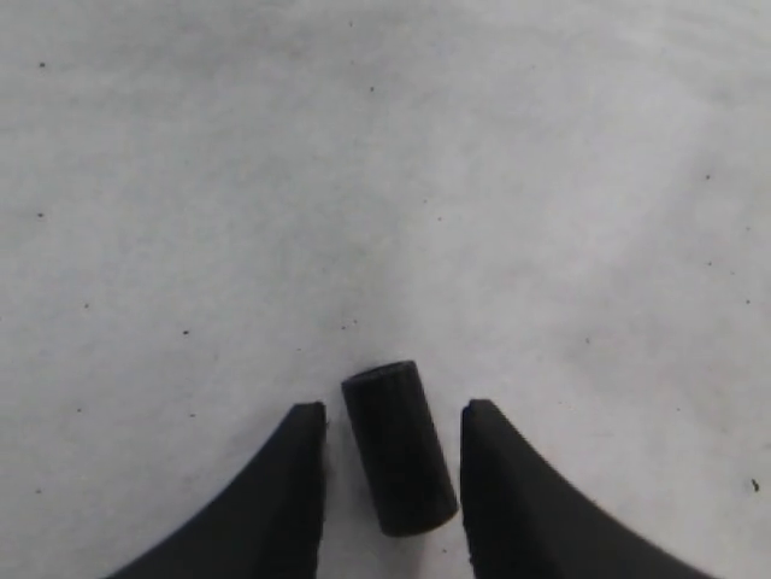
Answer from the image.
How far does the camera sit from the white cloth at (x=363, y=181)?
14.2 centimetres

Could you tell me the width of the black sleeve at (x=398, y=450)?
1.7 centimetres

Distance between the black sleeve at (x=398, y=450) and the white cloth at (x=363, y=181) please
6.2 centimetres

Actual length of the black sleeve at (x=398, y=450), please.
3.4 centimetres

